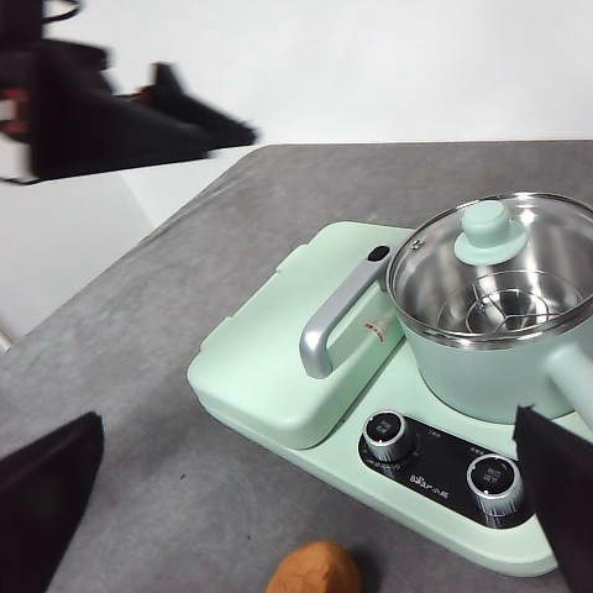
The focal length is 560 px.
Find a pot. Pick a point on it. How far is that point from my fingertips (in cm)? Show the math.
Where the fingertips would meet: at (312, 428), depth ≈ 12.3 cm
Pot: at (504, 287), depth ≈ 38.7 cm
Ahead = object depth − fingertip depth = 38.7 − 12.3 = 26.4 cm
Right of the fingertips ≈ 13.6 cm
Down from the fingertips ≈ -3.5 cm
Total distance = √(ahead² + right² + down²) = √(26.4² + 13.6² + (-3.5)²) = 29.9 cm
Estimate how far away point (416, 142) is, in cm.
90.8
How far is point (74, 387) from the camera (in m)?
0.729
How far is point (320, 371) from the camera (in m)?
0.447
